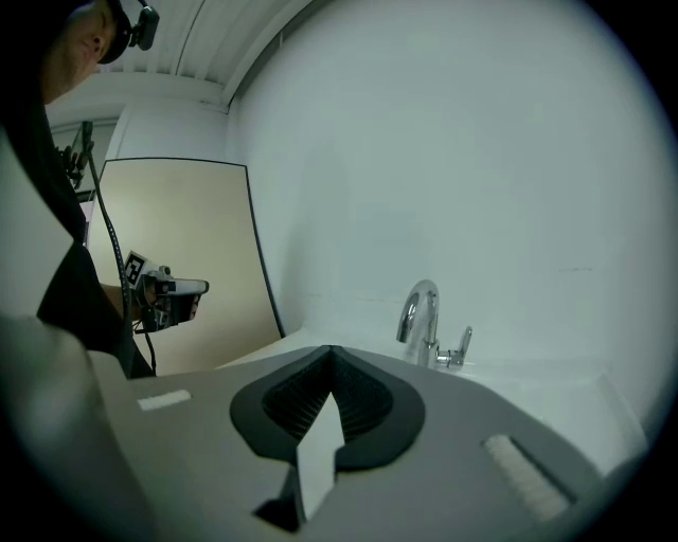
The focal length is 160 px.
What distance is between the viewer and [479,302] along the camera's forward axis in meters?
0.29

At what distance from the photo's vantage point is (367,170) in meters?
0.42

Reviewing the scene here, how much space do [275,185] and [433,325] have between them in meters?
0.85

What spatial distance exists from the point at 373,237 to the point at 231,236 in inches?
29.65

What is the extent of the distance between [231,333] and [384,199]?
85.5cm

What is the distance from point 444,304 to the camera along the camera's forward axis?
1.114ft

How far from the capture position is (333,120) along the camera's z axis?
46.2 centimetres

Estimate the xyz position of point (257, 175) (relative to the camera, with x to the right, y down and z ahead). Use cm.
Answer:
(-47.4, -56.6, 83.6)

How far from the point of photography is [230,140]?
108.8 centimetres

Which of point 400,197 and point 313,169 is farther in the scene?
point 313,169

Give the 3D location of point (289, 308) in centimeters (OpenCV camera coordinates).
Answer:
(-23.4, 20.4, 77.7)

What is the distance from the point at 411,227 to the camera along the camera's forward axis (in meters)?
0.37

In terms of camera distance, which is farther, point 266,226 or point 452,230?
point 266,226

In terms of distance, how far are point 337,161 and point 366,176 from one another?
0.13 m

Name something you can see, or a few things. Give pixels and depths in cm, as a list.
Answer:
- tap (431, 319): 29.7 cm

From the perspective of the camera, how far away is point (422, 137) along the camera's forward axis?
12.16 inches

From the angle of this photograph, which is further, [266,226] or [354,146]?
[266,226]

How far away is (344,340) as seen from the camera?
1.840ft
